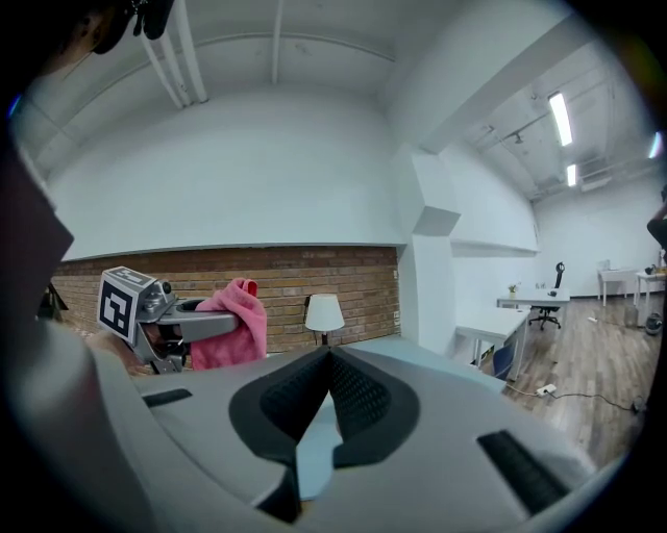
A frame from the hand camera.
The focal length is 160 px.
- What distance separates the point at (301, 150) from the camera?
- 880 mm.
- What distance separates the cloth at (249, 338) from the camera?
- 188 mm.
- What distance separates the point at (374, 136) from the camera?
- 1056 mm.
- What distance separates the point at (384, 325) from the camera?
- 1057 mm.
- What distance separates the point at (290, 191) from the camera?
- 840 mm.
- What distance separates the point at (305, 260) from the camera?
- 964 mm.
